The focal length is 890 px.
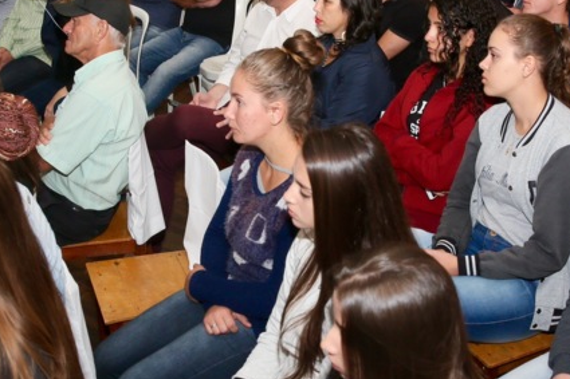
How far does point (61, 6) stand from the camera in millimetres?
3140

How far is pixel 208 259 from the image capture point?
2383 mm

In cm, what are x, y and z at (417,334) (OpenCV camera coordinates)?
(21, 22, 136)

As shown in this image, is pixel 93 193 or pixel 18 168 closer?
pixel 18 168

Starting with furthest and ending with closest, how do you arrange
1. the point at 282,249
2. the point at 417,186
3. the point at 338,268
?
1. the point at 417,186
2. the point at 282,249
3. the point at 338,268

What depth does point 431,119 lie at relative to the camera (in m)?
2.84

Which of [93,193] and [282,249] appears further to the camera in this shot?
[93,193]

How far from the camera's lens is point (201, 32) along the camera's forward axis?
4.76 m

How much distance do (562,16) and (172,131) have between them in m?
1.57

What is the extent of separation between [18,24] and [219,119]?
1674 millimetres

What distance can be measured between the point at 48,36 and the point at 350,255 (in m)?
3.00

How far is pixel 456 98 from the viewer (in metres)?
2.80

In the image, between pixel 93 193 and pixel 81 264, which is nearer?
pixel 93 193

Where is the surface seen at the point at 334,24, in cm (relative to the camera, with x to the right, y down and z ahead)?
(19, -61, 334)

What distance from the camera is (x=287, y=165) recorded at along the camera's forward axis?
2.35 meters

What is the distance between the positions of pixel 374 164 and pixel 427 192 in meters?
0.98

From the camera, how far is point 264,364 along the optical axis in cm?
205

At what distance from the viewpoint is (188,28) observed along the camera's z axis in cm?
482

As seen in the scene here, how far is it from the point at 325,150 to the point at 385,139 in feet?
3.82

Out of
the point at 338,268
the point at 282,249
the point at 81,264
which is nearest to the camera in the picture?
the point at 338,268

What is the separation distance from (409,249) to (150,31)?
3.62m

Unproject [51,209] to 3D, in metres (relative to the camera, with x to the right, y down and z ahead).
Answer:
(-0.76, 0.07, 2.94)

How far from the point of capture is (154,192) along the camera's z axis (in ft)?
9.42
